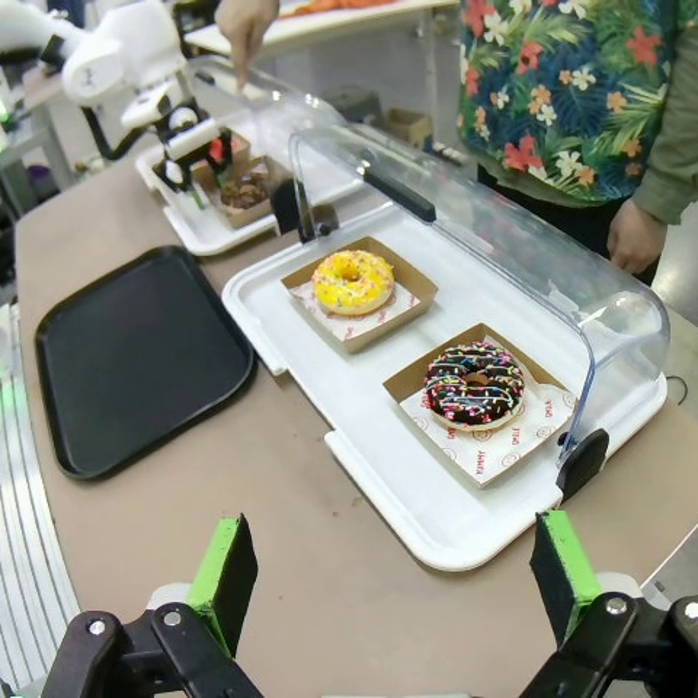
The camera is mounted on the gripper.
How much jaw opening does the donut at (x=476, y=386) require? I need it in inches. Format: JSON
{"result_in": 3.5}
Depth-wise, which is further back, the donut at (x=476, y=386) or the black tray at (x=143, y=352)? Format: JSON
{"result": "black tray"}
